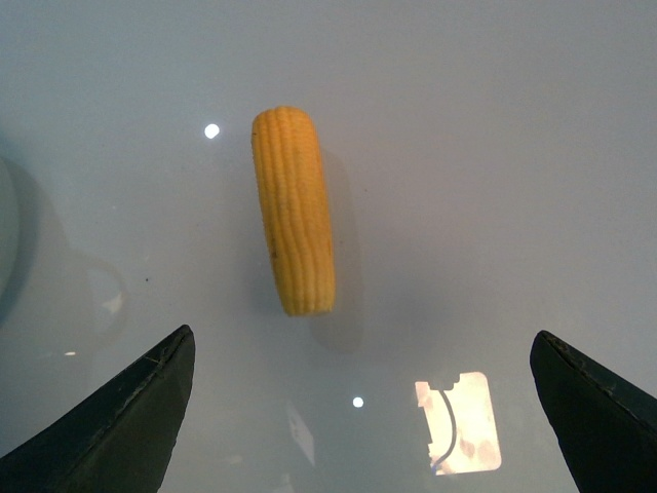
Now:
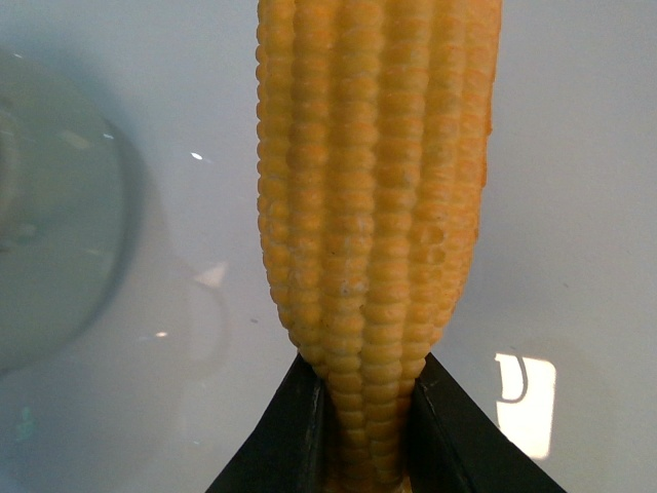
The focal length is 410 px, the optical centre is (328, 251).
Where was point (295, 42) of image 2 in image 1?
moved
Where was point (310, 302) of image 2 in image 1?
moved
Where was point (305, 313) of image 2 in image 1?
moved
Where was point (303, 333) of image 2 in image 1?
moved
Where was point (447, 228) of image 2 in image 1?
moved
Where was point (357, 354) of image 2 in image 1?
moved
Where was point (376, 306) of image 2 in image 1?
moved
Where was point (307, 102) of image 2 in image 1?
moved
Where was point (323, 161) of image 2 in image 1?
moved
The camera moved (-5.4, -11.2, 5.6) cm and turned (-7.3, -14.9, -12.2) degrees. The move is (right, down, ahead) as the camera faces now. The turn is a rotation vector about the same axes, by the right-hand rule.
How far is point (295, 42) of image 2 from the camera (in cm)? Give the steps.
Match in image 1: it moved, so can't triangulate
Depth by eye: about 6.5 cm
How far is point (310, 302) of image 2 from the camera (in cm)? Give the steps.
Match in image 1: it moved, so can't triangulate
Depth by eye: about 7.2 cm
